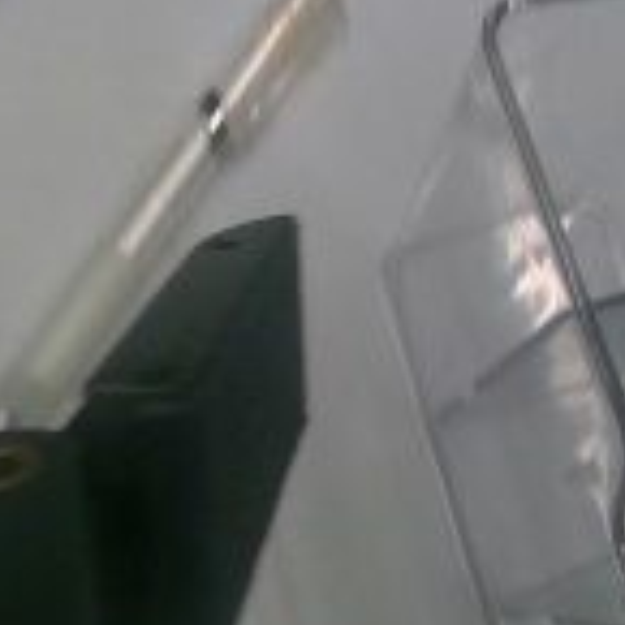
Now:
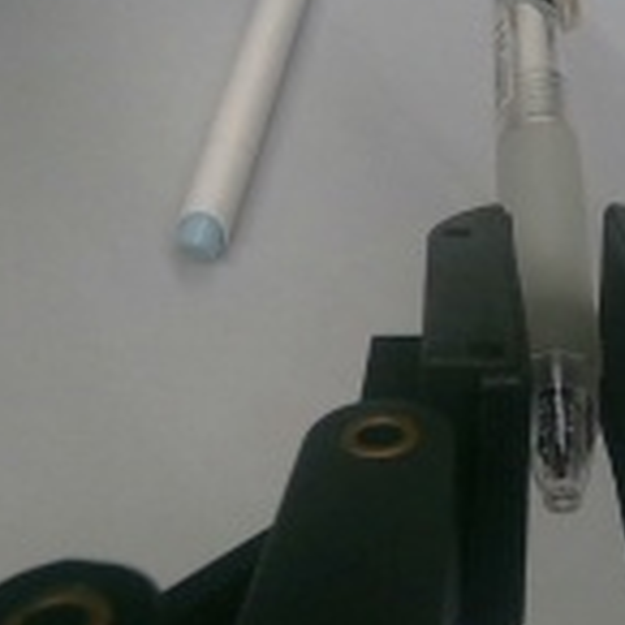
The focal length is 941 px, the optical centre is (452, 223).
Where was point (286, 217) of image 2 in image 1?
out of view
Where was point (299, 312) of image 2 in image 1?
out of view
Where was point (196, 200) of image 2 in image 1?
out of view
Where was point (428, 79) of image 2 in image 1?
[156, 35]
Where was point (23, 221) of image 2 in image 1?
out of view
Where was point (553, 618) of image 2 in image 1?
out of view
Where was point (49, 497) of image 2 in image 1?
out of view
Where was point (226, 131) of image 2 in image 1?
out of view
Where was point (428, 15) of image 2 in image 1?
out of view
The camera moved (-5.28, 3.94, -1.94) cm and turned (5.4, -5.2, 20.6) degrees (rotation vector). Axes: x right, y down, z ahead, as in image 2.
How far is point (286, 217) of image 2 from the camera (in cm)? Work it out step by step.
Same point in image 1: out of view, so can't triangulate
Depth by eye ≈ 23.6 cm
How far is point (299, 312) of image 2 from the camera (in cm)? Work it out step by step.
Same point in image 1: out of view, so can't triangulate
Depth by eye ≈ 22.4 cm
